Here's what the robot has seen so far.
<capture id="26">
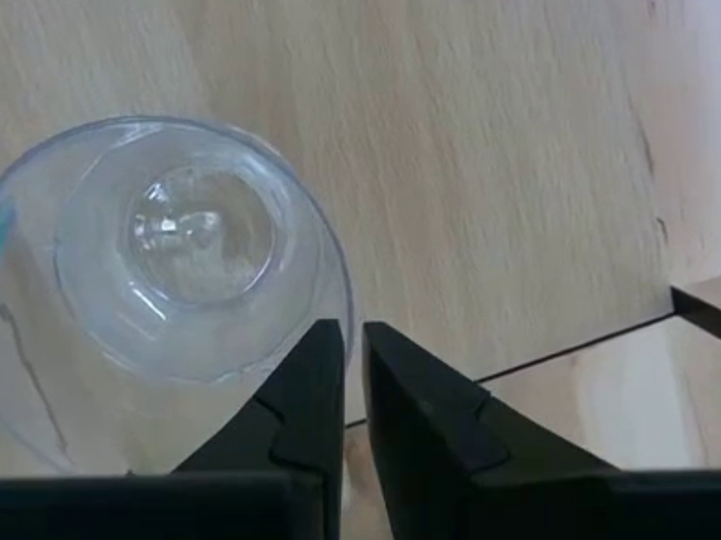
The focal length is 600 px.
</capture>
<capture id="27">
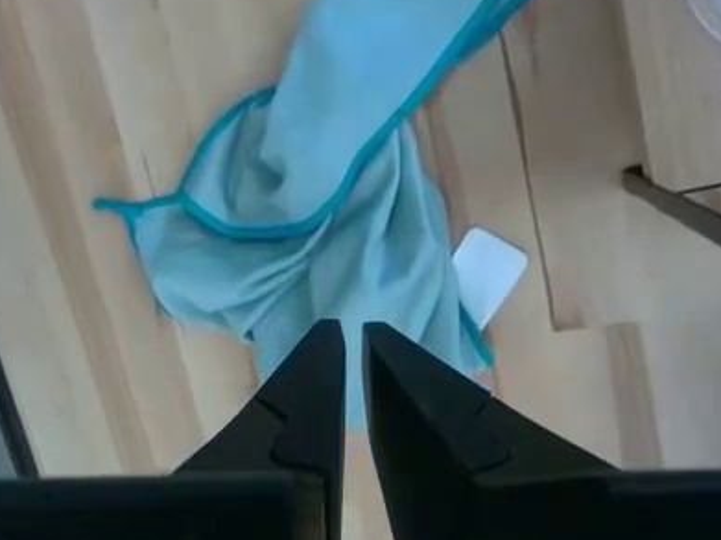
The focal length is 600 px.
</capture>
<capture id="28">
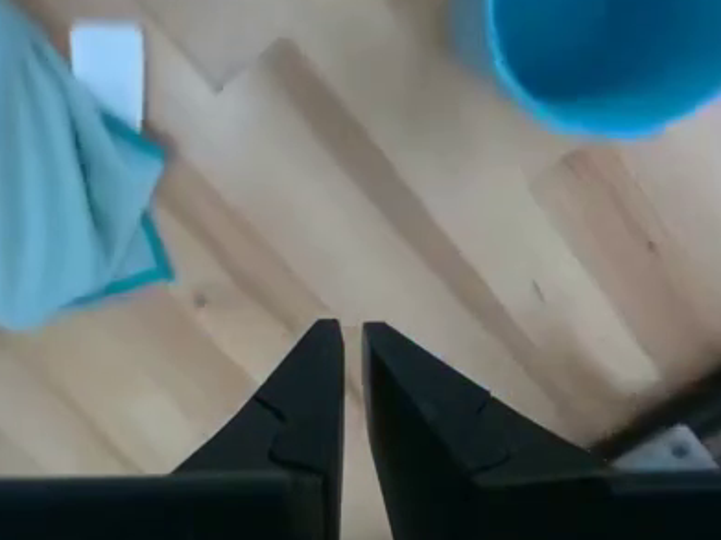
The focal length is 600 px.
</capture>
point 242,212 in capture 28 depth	297 mm
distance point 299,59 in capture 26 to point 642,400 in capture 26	210 mm
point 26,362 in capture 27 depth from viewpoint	400 mm
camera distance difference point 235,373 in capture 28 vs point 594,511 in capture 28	288 mm
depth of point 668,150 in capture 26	245 mm
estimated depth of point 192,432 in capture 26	203 mm
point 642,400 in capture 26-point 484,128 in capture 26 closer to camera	Point 484,128 in capture 26
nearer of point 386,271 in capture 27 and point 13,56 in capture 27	Point 386,271 in capture 27
